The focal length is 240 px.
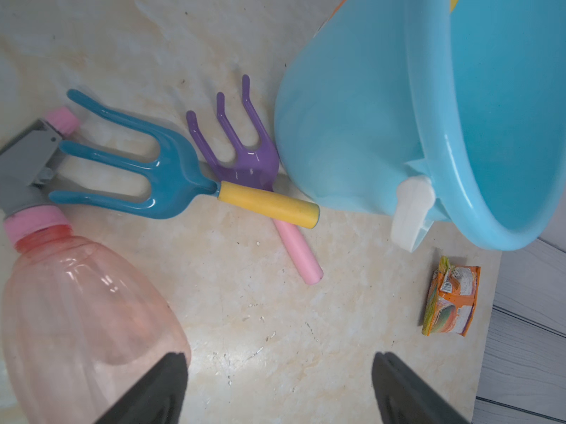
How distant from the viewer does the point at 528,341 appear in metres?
0.590

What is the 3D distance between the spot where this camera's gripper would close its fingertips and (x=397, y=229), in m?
0.099

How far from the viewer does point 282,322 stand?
0.899 feet

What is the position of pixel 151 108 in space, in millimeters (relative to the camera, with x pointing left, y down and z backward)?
(112, -81, -199)

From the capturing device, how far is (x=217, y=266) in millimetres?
231

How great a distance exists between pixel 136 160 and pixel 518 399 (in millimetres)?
931

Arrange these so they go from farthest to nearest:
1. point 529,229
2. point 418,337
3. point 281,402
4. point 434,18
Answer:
point 418,337
point 281,402
point 529,229
point 434,18

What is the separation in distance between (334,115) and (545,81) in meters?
0.174

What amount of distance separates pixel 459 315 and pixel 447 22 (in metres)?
0.501

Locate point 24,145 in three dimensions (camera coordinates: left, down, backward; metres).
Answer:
(0.167, -0.040, -0.146)

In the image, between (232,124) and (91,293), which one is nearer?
(91,293)

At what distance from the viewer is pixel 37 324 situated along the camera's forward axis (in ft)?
0.380

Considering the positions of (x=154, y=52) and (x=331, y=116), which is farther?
(x=154, y=52)

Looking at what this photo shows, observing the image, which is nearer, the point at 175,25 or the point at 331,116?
the point at 331,116

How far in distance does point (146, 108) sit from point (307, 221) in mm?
170

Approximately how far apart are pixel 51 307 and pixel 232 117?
193 millimetres

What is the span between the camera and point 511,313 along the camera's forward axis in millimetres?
618

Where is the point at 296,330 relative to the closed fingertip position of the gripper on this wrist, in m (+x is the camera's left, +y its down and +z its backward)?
(-0.021, 0.082, -0.193)

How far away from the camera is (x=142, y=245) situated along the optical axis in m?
0.196

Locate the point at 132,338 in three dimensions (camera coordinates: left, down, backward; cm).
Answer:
(8.9, 7.0, -13.2)

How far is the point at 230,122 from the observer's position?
0.770ft

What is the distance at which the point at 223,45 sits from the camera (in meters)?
0.230

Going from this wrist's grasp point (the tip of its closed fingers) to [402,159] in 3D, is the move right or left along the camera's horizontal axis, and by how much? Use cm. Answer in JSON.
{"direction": "right", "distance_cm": 6.8}

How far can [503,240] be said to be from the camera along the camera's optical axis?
0.454 ft

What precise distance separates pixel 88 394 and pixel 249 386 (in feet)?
0.581

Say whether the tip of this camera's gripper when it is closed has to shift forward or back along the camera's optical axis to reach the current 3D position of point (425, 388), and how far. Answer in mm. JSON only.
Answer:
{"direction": "back", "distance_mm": 20}

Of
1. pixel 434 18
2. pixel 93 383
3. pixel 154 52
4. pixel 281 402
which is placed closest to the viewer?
pixel 434 18
